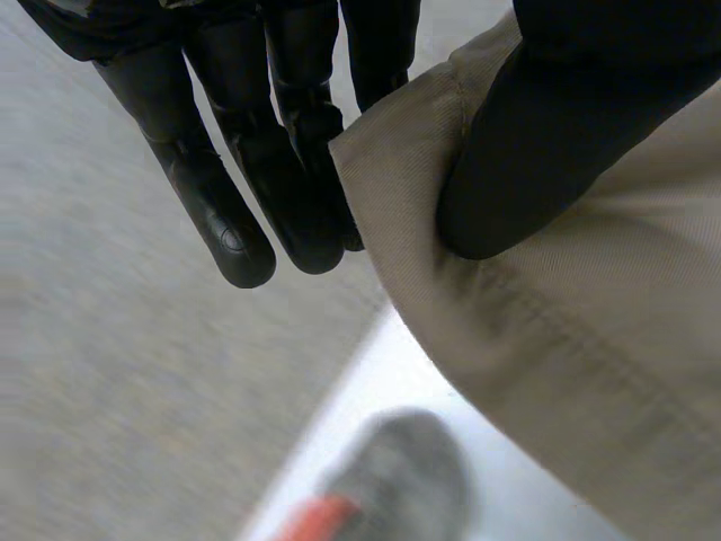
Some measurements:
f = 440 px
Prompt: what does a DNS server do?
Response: It translates domain names into IP addresses so computers can find each other on a network.

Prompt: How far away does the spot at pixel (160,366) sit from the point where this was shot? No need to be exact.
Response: About 56 cm.

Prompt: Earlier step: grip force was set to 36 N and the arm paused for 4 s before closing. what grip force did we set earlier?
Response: 36 N

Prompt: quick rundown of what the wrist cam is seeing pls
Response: A black robot hand is at the top, with its thumb against a piece of tan fabric that fills the right side. Behind it are a blurry grey surface on the left and a white surface at the bottom. A blurred rounded grey object with an orange-red part sits at the bottom edge.

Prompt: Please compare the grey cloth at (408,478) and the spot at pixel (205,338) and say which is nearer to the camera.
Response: Should be the grey cloth at (408,478).

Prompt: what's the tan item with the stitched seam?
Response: A piece of fabric

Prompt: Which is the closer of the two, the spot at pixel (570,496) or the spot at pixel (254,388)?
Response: Closer: the spot at pixel (570,496)

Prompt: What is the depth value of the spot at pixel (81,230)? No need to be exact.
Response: Its depth is about 53 cm.

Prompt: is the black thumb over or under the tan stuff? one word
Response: Over

